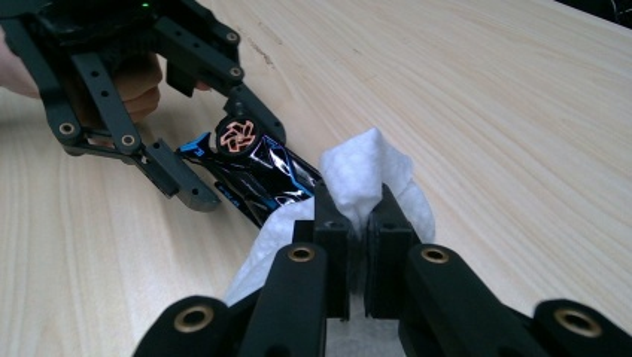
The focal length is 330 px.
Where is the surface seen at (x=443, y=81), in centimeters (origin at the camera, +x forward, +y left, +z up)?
(27.9, -11.0, 8.4)

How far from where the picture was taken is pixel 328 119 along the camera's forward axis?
251 mm

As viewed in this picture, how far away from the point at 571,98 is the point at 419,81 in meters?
0.119

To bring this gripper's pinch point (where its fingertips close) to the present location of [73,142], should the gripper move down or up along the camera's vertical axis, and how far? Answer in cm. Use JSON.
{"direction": "up", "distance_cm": 2.2}

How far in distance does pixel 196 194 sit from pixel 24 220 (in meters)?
0.138

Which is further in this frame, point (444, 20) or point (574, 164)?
point (444, 20)

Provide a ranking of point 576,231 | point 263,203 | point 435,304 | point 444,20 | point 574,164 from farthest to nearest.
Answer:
point 444,20, point 574,164, point 576,231, point 263,203, point 435,304

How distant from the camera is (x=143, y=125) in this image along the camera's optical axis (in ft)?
0.834

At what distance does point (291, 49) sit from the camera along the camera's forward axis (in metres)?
0.321

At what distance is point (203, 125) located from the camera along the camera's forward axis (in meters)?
0.252

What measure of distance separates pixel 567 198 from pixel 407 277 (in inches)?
7.36

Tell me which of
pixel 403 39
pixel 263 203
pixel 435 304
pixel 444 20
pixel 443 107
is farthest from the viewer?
pixel 444 20

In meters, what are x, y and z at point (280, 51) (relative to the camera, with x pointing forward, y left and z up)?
(0.320, 0.034, 0.126)

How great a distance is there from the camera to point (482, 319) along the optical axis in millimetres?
49

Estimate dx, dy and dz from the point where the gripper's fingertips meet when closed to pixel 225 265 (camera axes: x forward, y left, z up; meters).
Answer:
(0.065, 0.058, -0.041)

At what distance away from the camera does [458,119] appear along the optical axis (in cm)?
24.6

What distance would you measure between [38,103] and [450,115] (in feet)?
1.134

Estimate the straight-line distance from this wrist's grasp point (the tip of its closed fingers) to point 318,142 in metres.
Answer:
0.128

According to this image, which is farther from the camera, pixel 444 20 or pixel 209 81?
pixel 444 20

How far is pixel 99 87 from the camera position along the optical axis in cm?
14.5

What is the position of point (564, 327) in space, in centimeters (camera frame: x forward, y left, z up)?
(5.1, -3.9, -2.4)

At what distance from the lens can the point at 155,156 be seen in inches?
5.72

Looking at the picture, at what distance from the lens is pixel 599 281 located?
164 millimetres

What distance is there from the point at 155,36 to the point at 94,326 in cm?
14.9

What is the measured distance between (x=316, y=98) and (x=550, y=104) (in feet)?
0.608

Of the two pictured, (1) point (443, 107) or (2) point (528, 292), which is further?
(1) point (443, 107)

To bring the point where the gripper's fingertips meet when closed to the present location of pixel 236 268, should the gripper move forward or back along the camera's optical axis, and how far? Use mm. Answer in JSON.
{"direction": "forward", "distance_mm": 64}
